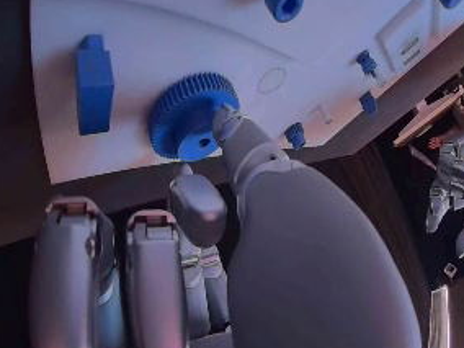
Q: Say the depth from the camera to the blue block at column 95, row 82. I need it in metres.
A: 0.060 m
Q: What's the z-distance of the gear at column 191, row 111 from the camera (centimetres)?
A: 12.1 cm
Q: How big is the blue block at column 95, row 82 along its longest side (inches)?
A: 1.3 in
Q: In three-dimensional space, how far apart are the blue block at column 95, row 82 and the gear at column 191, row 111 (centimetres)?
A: 6.6 cm
